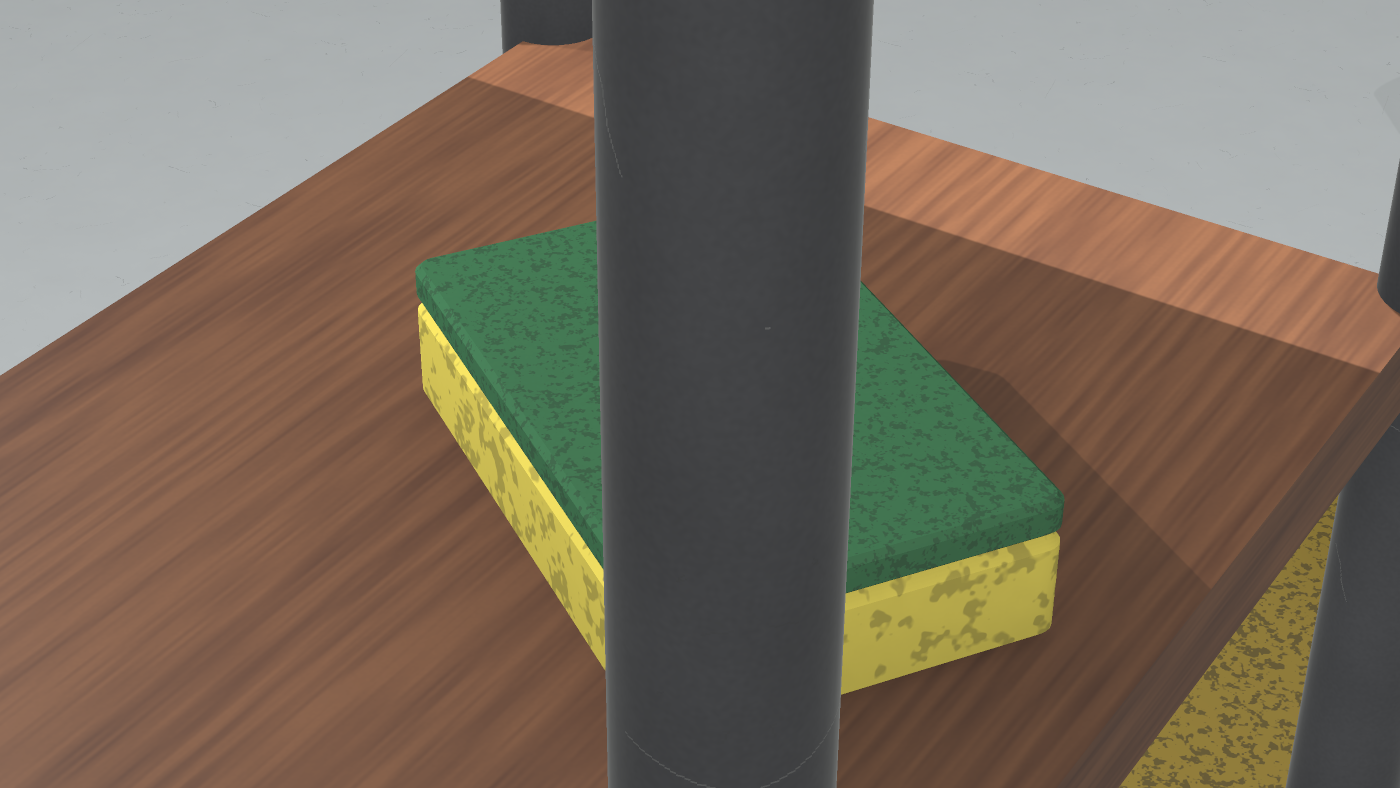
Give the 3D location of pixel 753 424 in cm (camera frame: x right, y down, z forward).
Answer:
(0.4, 0.2, 20.7)

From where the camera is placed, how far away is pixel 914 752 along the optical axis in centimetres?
34.2

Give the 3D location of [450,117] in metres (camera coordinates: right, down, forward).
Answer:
(-0.047, -0.052, 0.485)

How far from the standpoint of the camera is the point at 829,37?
0.190 meters

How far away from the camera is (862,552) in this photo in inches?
13.27

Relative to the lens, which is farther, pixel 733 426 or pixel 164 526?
pixel 164 526

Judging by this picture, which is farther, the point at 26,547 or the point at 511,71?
the point at 511,71

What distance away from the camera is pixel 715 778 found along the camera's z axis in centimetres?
22.8

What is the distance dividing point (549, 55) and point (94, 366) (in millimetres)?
129

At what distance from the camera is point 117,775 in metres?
0.337

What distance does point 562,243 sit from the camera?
0.400 metres

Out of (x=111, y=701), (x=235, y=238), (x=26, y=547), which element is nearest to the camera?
(x=111, y=701)

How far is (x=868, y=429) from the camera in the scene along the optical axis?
0.360m

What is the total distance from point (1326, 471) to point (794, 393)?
0.220 meters

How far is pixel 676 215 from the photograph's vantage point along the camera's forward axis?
0.196 metres

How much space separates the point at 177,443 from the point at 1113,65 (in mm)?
2470

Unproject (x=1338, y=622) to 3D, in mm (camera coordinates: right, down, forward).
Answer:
(116, 41, 469)

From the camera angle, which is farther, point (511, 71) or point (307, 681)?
point (511, 71)

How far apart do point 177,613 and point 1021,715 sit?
0.119 meters

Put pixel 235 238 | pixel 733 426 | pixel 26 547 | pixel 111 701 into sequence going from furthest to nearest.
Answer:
pixel 235 238, pixel 26 547, pixel 111 701, pixel 733 426

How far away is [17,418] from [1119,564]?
0.561 ft

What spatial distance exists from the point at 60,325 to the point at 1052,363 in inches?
80.28

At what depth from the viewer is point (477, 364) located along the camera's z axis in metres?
0.375
